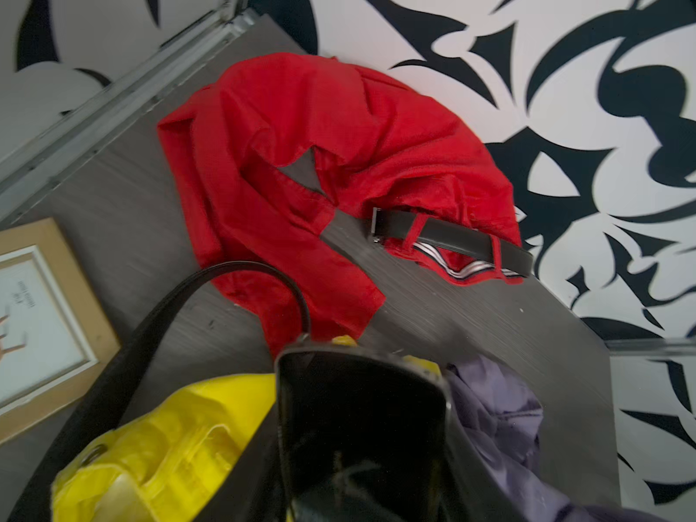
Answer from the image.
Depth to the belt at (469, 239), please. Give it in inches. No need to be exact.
15
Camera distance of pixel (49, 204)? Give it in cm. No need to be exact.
27
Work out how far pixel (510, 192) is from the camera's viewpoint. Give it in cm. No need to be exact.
47
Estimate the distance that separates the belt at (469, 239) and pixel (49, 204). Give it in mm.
450
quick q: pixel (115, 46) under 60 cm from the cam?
Yes
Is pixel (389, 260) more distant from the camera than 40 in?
No
